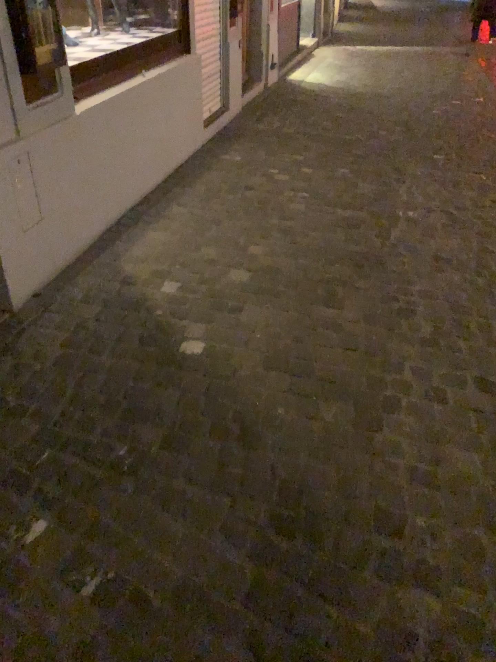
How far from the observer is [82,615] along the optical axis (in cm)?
127

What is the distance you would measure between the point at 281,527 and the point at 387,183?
120 inches

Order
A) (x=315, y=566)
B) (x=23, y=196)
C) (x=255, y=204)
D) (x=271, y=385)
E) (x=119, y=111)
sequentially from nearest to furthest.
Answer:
(x=315, y=566) → (x=271, y=385) → (x=23, y=196) → (x=119, y=111) → (x=255, y=204)

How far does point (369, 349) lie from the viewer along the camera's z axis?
220 centimetres

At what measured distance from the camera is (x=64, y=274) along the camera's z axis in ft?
8.44

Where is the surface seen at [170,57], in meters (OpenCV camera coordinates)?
(-0.52, -1.80, 3.73)

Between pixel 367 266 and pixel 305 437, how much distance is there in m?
1.31

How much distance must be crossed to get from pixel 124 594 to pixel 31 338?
1151 mm

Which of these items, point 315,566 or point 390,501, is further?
point 390,501

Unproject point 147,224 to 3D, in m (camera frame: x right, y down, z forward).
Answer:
(-0.56, -0.55, 3.10)

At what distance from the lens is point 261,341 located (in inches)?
86.9

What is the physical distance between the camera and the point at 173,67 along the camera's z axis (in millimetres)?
3729

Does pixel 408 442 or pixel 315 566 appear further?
pixel 408 442

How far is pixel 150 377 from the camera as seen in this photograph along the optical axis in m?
1.97

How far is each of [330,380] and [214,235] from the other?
52.1 inches

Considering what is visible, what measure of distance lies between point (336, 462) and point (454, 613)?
512mm

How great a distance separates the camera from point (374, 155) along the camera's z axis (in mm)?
4543

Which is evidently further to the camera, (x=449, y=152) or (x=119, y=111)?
(x=449, y=152)

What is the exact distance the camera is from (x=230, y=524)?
1.49 m

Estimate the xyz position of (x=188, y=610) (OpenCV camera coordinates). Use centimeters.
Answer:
(-14, 67, 128)

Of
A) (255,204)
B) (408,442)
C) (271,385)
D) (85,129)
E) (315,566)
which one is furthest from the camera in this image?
(255,204)

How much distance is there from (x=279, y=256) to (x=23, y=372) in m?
1.42

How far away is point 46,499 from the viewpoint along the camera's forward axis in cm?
154
